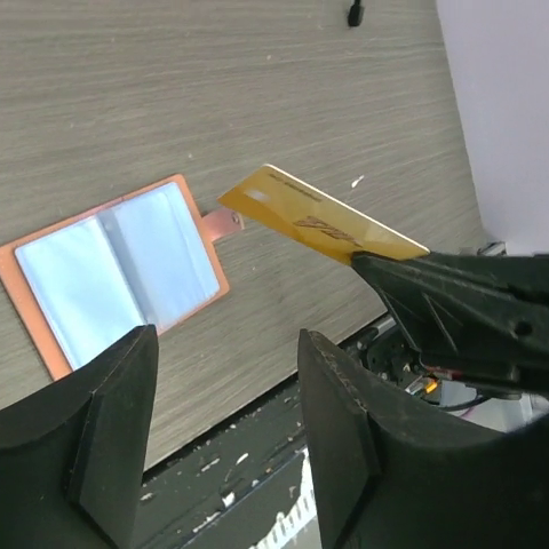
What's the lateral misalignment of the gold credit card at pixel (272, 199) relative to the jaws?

Right 0.8 inches.

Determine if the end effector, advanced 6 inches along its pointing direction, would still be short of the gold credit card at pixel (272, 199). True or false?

False.

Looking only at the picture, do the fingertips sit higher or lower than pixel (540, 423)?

Higher.

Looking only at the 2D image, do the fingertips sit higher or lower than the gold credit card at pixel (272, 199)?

Lower.

